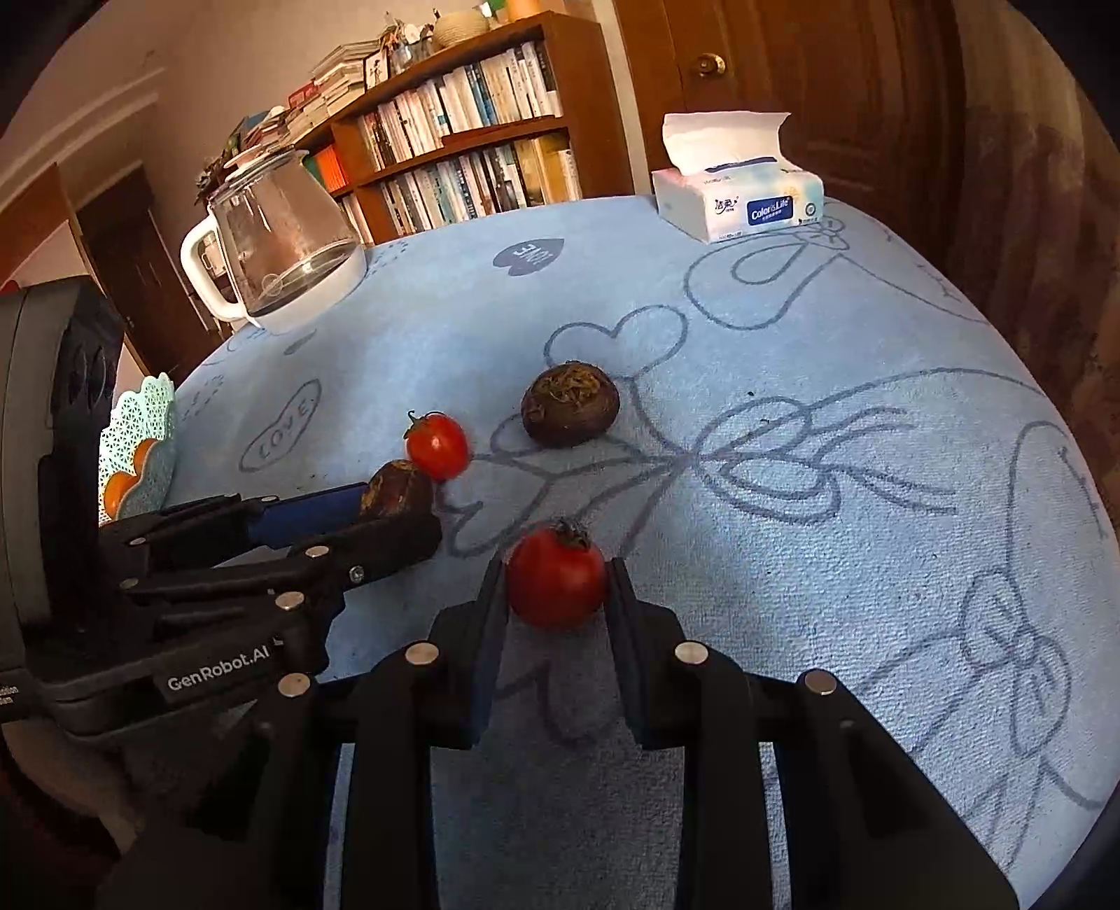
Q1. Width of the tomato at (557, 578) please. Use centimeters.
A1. 2.7 centimeters

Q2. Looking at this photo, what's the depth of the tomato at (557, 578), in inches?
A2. 4.3 inches

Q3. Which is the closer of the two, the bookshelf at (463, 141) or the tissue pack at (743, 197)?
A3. the tissue pack

